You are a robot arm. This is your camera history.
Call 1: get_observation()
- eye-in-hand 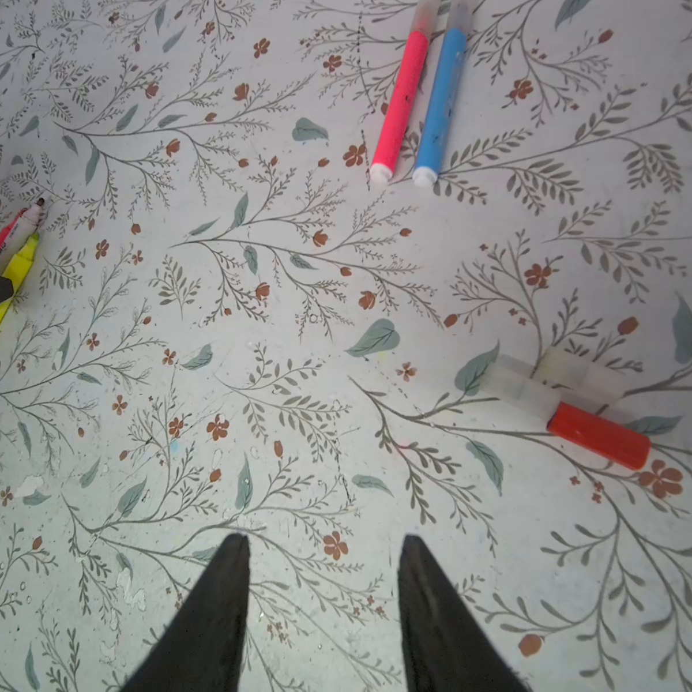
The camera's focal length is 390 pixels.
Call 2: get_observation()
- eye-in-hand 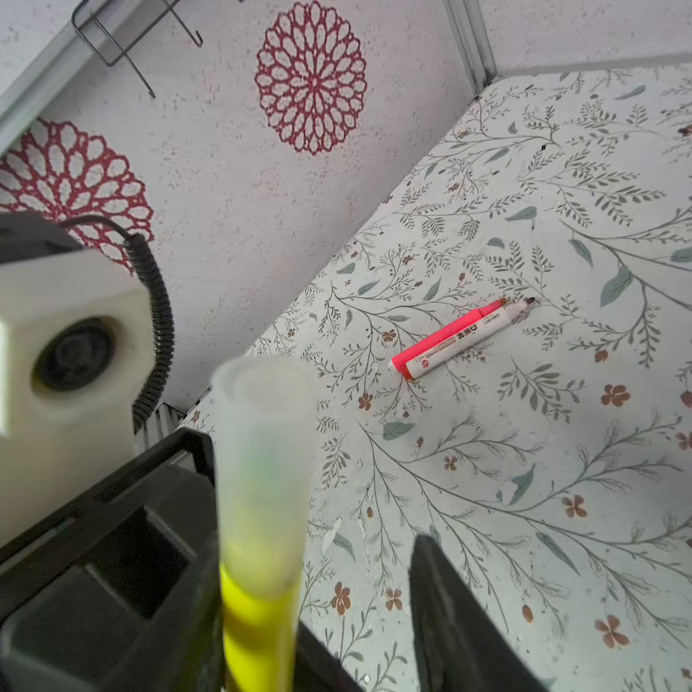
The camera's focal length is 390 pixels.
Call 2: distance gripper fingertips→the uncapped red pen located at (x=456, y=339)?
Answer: 29.3 centimetres
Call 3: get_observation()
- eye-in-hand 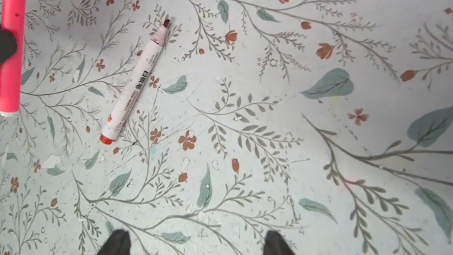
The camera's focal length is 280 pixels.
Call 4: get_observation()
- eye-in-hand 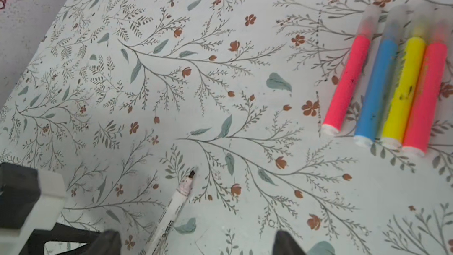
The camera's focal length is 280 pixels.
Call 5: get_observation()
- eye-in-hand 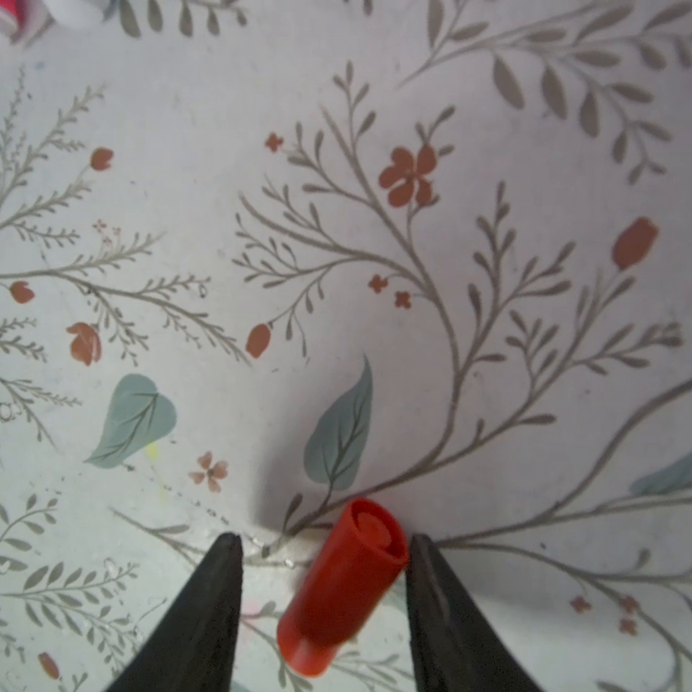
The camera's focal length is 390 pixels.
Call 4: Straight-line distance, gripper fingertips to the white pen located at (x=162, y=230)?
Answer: 24.2 centimetres
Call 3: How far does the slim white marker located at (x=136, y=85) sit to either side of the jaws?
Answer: 5.7 centimetres to the left
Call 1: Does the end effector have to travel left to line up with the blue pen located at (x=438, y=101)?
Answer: no
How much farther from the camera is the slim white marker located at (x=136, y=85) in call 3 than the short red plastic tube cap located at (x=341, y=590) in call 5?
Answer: 19.6 centimetres
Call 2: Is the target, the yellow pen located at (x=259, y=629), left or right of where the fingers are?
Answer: left
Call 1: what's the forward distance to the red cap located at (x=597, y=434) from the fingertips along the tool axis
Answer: 7.7 centimetres
